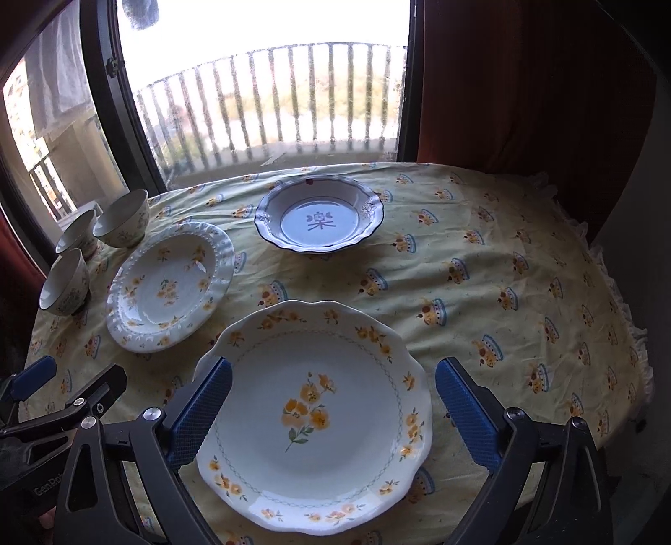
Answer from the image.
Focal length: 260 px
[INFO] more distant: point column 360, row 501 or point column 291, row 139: Point column 291, row 139.
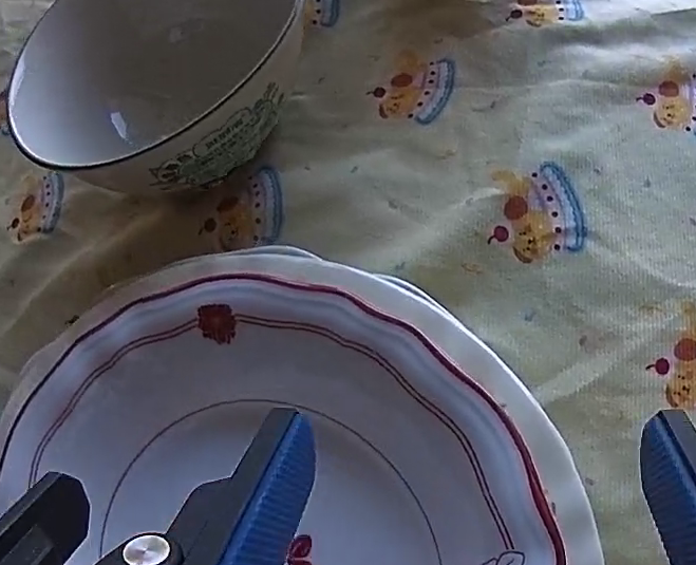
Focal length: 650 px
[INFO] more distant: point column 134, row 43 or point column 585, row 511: Point column 134, row 43.
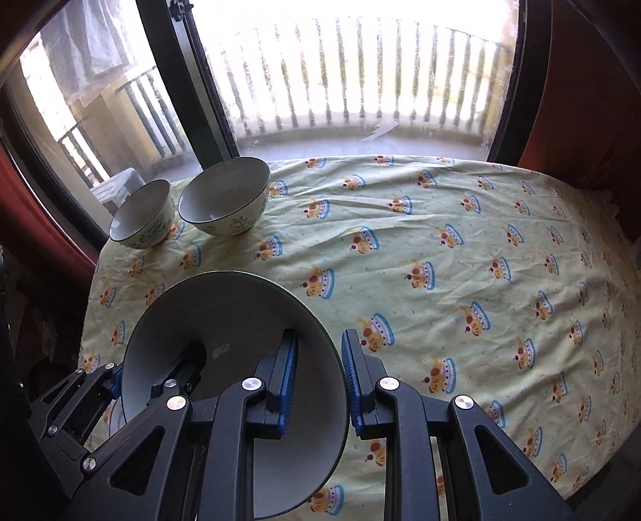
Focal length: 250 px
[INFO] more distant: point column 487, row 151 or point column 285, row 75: Point column 487, row 151.
